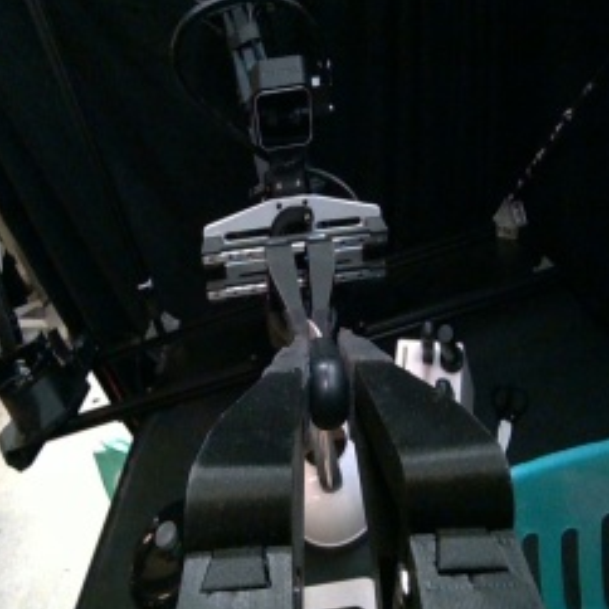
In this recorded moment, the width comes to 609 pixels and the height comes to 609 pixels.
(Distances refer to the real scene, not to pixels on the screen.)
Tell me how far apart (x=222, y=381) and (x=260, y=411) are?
637 mm

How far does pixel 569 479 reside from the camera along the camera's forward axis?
0.287 metres

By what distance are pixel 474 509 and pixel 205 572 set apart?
0.049m

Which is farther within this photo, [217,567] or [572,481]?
[572,481]

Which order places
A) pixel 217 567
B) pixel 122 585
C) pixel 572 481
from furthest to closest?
pixel 122 585 > pixel 572 481 > pixel 217 567

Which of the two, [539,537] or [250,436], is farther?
[539,537]

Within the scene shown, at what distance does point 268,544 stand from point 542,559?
31.9cm

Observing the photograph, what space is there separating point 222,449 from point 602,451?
12.36 inches

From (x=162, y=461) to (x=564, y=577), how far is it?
53.7cm

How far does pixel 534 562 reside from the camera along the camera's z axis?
0.986 ft

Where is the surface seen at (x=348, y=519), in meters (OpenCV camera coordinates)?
(0.048, 0.178, 0.433)

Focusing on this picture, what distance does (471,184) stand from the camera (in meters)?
0.772

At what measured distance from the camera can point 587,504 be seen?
0.955 ft

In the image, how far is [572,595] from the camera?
30.7 cm

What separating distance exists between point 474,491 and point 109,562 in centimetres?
58.3

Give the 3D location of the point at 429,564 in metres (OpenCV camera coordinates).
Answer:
(0.022, 0.034, 0.069)

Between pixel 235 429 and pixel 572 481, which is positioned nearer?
pixel 235 429

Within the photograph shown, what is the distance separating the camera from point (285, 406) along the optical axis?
0.095 m

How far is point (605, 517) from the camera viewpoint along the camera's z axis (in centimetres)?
29.4

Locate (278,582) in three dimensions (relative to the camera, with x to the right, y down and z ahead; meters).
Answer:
(-0.005, 0.036, 0.068)

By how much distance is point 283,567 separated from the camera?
7.0 centimetres

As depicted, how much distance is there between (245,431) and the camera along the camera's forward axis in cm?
8.5

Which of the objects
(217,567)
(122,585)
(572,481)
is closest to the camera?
(217,567)
